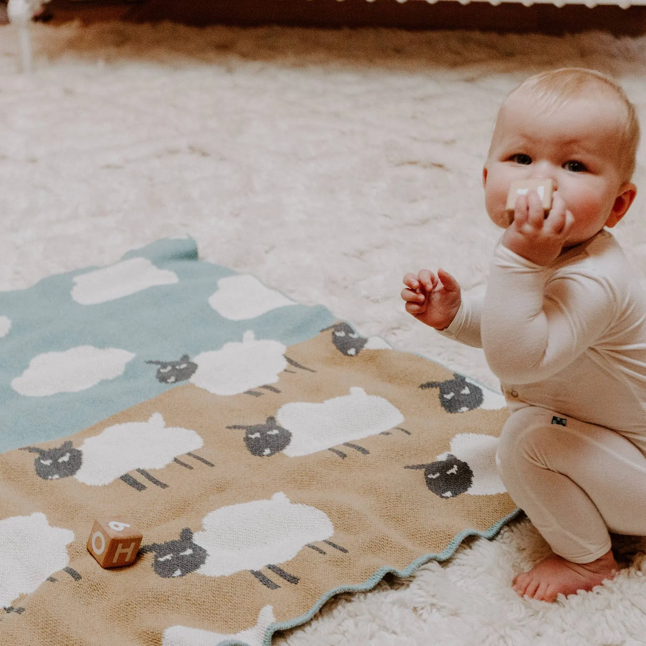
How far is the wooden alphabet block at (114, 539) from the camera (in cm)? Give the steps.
Endpoints: (86, 543), (141, 543)
Real size ≈ 4.9 cm
Size in the image = 141 − 86 = 55 px
Focal length ≈ 1680 px
Distance from the camera = focal length × real size / size in the image = 1680 × 4.9 / 55 = 149.7 cm
